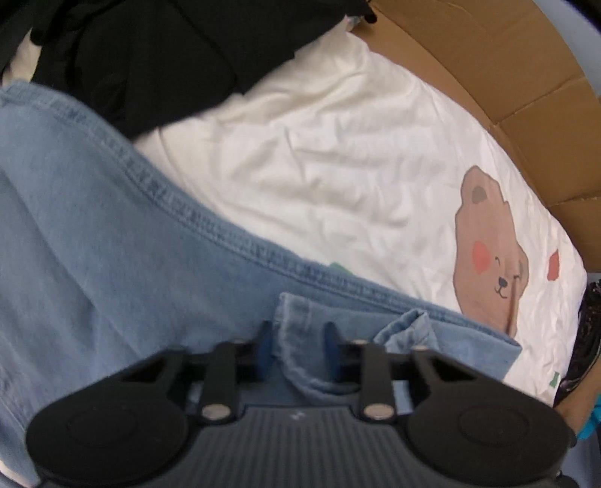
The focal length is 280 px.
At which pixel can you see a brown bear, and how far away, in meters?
(488, 255), 0.265 meters

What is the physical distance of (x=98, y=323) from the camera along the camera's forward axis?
11.4cm

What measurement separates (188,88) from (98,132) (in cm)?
7.0

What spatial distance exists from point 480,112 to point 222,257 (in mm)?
476

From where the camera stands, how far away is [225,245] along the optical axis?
5.71 inches

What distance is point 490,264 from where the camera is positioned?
0.264 m

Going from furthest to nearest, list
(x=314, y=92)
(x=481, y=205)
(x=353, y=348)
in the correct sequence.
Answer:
(x=481, y=205) > (x=314, y=92) > (x=353, y=348)

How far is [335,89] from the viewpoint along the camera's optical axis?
0.691 feet

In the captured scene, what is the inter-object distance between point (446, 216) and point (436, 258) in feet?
0.152

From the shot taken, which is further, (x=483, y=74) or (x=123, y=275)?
(x=483, y=74)

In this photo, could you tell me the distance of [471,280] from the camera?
252mm

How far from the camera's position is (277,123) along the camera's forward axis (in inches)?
7.64

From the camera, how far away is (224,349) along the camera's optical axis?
0.304ft

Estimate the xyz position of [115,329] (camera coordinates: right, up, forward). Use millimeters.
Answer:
(-99, -38, 115)

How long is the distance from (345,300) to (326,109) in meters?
0.158

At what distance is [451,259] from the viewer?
24.6 cm

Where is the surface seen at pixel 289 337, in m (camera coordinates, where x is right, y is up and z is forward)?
(-0.008, -0.041, 0.136)

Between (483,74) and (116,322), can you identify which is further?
(483,74)
